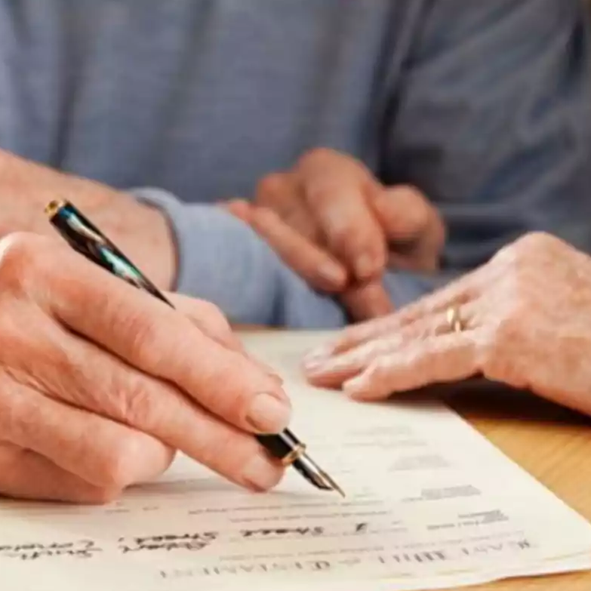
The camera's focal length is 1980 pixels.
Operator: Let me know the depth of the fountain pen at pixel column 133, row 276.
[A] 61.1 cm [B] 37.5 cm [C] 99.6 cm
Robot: A
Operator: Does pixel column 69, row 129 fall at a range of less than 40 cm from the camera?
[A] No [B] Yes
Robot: A
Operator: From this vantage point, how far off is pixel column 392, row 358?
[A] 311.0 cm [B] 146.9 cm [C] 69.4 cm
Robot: C
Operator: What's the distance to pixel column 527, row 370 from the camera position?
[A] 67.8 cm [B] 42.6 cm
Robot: A
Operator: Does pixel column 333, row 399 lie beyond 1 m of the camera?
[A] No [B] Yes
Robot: A
